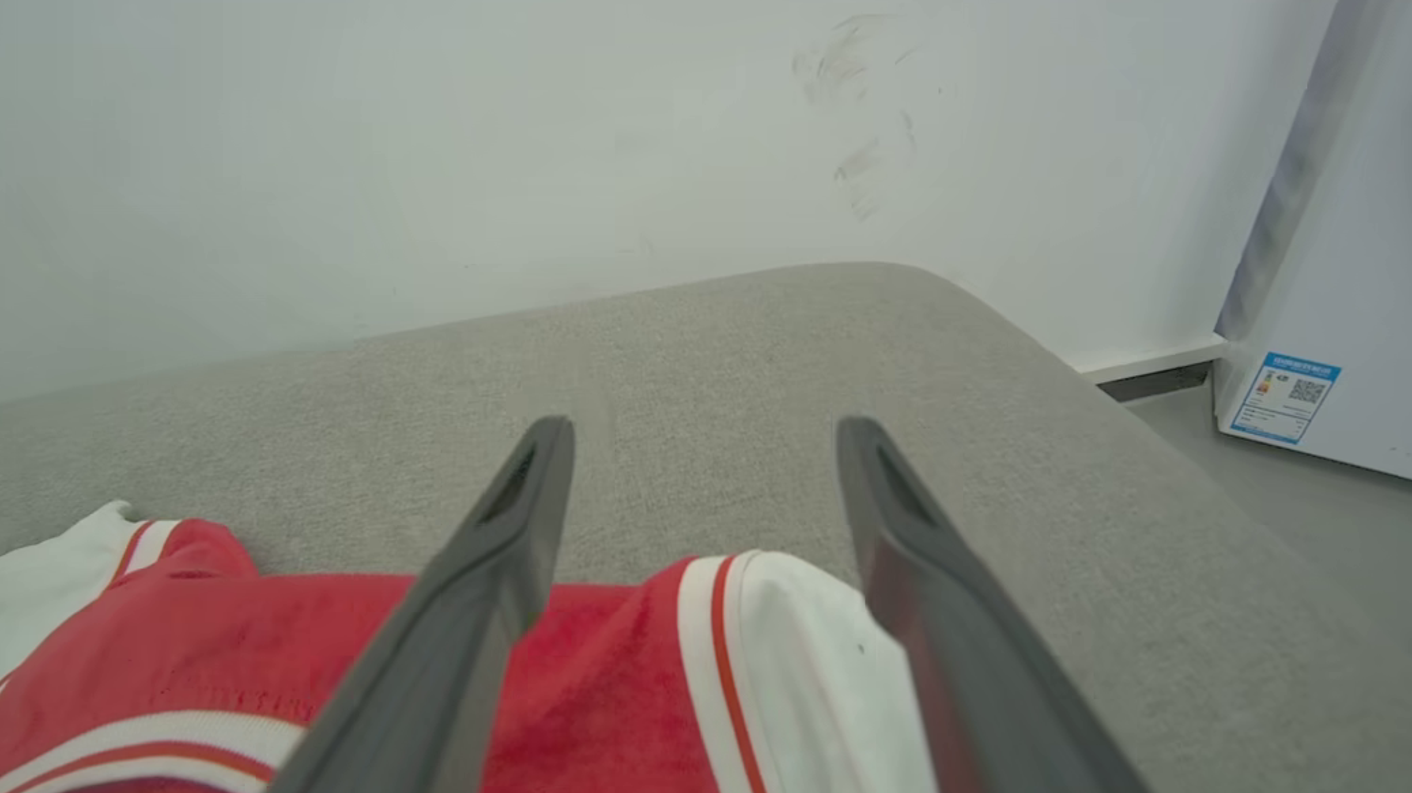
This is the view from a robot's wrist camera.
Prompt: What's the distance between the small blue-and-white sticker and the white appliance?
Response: ~18.2cm

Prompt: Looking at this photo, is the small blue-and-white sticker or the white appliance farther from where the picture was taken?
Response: the small blue-and-white sticker

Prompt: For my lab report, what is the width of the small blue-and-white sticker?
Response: ~8.2cm

